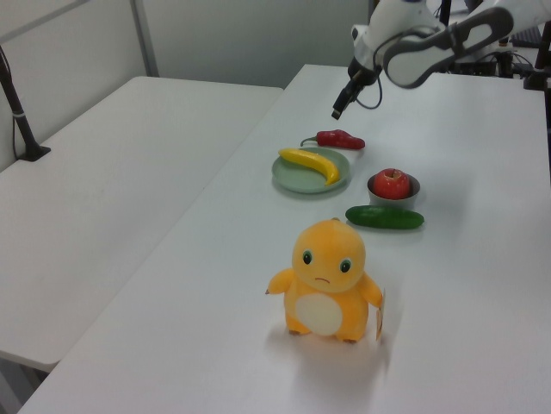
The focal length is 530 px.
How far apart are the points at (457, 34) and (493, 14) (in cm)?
6.9
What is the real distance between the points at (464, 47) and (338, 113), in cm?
38.0
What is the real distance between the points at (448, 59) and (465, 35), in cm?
5.4
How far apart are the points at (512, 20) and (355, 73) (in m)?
0.375
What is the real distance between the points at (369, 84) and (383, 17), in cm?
17.8
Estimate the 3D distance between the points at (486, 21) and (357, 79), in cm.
34.6
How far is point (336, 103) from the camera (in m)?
1.262
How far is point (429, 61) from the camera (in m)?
1.019
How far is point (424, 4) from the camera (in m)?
1.074
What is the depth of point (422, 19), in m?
1.079
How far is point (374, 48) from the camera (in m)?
1.148
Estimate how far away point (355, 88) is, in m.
1.248
